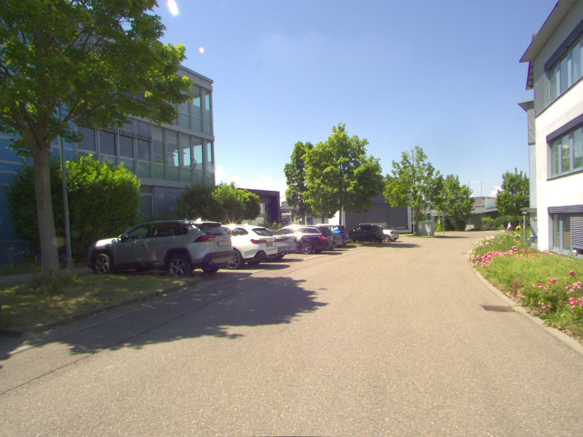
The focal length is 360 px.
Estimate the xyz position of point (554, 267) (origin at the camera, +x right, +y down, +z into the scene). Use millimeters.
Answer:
(5938, 1052, 8061)

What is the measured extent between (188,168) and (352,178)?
1267 cm

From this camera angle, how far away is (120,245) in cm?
1051

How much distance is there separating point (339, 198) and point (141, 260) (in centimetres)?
1750

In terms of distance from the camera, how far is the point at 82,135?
8554mm

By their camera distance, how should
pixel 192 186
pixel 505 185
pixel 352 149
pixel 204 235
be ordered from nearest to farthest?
pixel 204 235 < pixel 192 186 < pixel 352 149 < pixel 505 185

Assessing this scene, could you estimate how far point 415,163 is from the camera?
40529 millimetres

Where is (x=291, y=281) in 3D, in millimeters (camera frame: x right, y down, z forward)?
(3, 1672, 9846)

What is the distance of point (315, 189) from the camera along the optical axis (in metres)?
28.6

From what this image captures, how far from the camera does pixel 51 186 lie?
26.1ft

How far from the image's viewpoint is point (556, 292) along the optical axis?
5920 mm

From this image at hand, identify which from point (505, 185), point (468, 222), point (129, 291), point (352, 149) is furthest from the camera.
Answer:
point (468, 222)

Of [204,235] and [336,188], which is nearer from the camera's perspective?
[204,235]

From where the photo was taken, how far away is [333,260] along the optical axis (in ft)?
52.0

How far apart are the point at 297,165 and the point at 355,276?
69.0 feet

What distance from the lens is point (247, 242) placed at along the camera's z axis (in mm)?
12169

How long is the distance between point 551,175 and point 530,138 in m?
10.2

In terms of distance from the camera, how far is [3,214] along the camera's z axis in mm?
14507

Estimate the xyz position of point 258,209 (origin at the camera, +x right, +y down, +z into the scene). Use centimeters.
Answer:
(-290, -75, 3112)

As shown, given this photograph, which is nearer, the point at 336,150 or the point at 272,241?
the point at 272,241

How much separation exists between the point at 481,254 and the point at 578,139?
6.01 meters

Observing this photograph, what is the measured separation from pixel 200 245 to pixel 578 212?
14093mm

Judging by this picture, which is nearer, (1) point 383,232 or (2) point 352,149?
(2) point 352,149
